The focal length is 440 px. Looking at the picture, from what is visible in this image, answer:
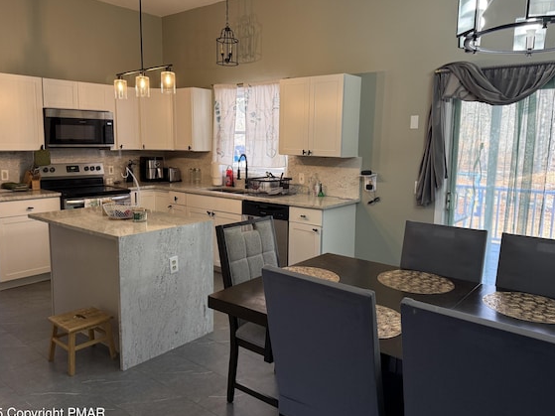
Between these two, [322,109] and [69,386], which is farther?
[322,109]

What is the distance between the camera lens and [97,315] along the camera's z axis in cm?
297

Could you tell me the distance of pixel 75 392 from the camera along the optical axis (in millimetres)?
2658

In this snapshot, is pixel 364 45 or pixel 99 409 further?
pixel 364 45

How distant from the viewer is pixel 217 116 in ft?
18.3

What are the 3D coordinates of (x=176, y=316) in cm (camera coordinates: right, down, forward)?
(-74, 79, 322)

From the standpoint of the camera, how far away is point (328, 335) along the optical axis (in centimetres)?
157

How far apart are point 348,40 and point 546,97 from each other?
6.19ft

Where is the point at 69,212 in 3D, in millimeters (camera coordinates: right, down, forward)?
(-1618, 37, 3418)

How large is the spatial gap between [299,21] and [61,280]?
344cm

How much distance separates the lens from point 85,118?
4929 millimetres

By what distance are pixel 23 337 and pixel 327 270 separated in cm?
246

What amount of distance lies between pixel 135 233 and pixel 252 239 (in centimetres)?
77

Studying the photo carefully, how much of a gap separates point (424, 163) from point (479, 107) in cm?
63

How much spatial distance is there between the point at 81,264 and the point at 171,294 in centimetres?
71

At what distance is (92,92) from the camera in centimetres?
503

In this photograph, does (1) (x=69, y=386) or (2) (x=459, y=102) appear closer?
(1) (x=69, y=386)

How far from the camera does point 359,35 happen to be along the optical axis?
4.25m

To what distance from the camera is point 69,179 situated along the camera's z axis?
5.12 meters

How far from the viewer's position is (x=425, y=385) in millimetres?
1369

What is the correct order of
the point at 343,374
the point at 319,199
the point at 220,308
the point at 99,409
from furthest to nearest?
the point at 319,199 > the point at 99,409 > the point at 220,308 > the point at 343,374

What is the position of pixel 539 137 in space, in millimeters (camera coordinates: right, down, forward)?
(2023, -545, 3348)

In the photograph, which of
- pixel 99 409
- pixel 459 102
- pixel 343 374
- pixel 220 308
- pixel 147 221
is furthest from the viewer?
pixel 459 102
